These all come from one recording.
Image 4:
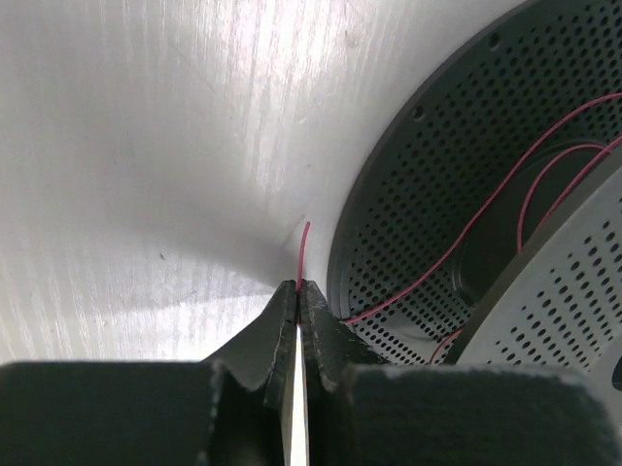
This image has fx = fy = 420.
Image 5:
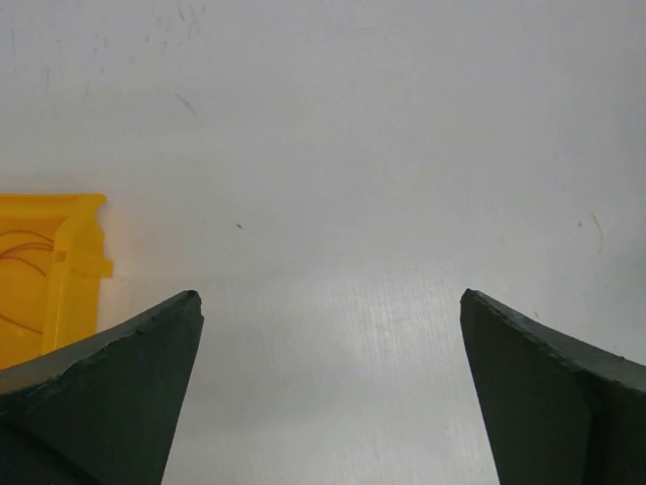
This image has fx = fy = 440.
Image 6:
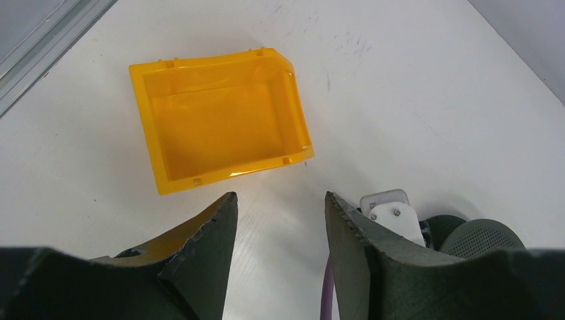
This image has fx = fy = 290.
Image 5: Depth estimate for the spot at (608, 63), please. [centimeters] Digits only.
41.4
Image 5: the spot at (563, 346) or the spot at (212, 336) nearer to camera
spot at (563, 346)
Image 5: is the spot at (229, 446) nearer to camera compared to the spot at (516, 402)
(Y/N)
N
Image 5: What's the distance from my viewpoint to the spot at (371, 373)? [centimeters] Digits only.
35.3
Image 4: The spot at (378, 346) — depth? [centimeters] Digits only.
18.9
